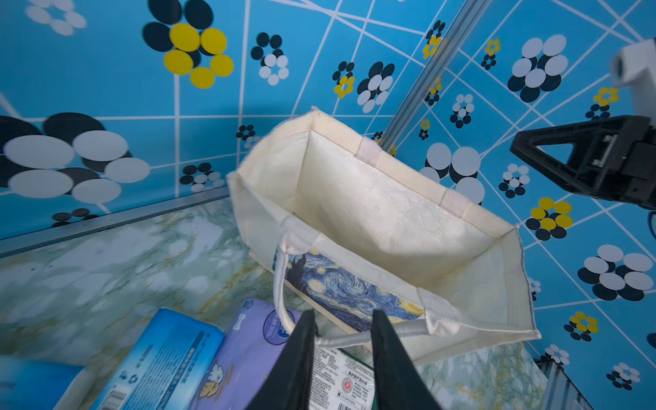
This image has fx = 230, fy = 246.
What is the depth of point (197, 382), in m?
0.278
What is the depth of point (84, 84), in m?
0.279
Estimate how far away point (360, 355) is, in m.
0.408
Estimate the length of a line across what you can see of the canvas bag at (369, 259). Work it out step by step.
Real size ≈ 33.8 cm
Edges: (228, 175), (508, 342)
Apparent size = √((508 − 228)² + (342 − 175)²) = 326 px
